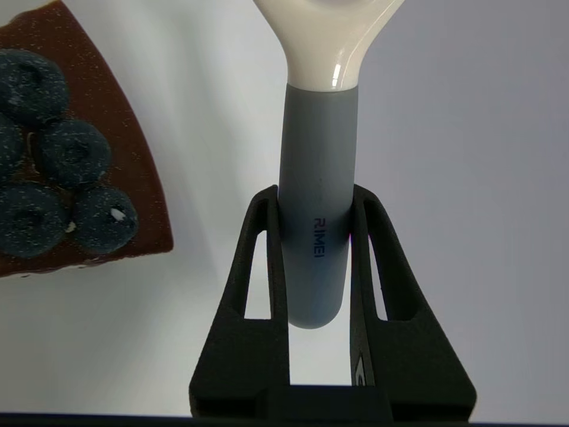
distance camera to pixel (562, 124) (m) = 0.19
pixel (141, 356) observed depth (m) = 0.17
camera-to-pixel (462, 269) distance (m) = 0.24
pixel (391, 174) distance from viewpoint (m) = 0.25
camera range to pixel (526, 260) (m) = 0.22
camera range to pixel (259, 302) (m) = 0.23
